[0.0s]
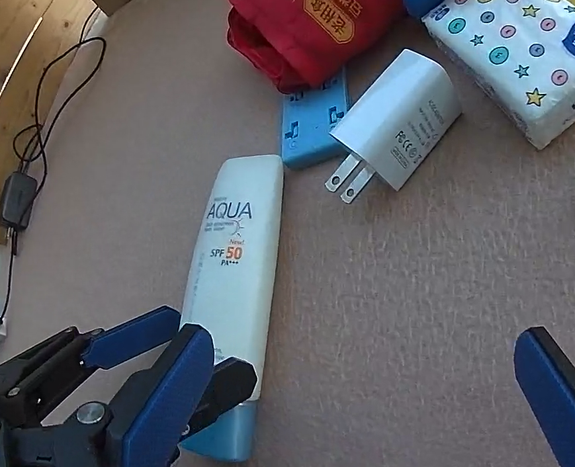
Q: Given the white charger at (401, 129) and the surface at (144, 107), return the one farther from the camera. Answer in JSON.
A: {"answer": "surface at (144, 107)"}
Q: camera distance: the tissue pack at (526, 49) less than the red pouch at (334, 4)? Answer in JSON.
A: {"answer": true}
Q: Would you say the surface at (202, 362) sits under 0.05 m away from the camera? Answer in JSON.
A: {"answer": false}
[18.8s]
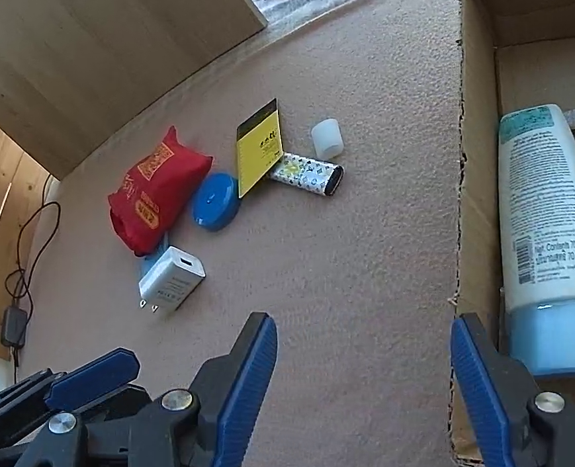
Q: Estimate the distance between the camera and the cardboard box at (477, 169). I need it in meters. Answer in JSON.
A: {"answer_m": 0.165}
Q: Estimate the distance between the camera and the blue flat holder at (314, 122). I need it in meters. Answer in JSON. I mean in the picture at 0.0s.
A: {"answer_m": 0.195}
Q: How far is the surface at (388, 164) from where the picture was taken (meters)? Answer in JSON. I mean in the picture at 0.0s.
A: {"answer_m": 0.150}
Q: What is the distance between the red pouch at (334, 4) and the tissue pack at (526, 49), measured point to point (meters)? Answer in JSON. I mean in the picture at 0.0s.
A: {"answer_m": 0.095}
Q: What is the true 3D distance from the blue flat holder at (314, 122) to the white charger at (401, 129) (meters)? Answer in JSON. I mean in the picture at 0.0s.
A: {"answer_m": 0.063}
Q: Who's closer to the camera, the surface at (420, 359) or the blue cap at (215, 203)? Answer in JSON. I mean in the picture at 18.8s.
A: {"answer": "surface at (420, 359)"}
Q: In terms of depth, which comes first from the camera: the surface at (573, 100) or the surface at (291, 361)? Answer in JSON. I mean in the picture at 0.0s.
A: {"answer": "surface at (573, 100)"}
